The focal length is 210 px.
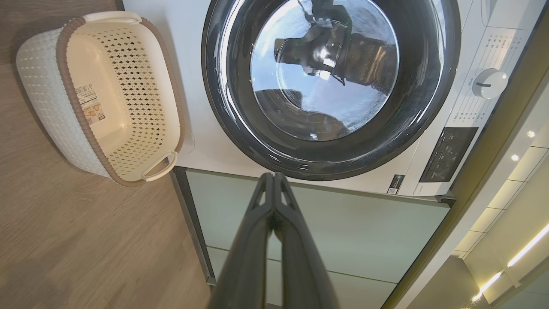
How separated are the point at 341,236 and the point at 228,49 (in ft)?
2.010

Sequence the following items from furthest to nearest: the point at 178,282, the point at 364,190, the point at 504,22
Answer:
the point at 178,282
the point at 364,190
the point at 504,22

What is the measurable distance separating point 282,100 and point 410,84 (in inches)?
10.28

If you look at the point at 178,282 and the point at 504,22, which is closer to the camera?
the point at 504,22

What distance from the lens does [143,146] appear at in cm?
51.8

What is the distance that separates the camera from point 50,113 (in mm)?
292

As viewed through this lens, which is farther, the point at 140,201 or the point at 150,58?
the point at 140,201

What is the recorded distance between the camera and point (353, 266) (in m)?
0.732

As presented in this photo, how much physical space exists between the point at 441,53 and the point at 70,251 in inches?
31.34

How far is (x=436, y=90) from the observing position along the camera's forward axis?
382mm

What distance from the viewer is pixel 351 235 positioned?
655 mm

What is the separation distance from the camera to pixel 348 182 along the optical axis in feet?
1.814

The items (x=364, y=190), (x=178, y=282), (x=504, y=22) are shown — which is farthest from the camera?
(x=178, y=282)

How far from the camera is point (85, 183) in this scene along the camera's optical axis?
1.418ft

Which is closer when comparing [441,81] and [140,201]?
[441,81]

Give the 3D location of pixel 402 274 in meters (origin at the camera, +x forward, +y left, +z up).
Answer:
(0.715, -0.440, -0.433)

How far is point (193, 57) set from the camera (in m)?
0.464

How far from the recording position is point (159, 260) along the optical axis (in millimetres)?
719

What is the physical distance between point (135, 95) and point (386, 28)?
542mm

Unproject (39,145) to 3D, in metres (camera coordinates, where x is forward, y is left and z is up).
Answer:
(0.341, 0.400, 0.004)

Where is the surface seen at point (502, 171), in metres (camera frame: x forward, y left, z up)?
(0.424, -0.480, -0.048)

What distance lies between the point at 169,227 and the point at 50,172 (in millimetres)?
454

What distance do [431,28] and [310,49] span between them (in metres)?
0.214
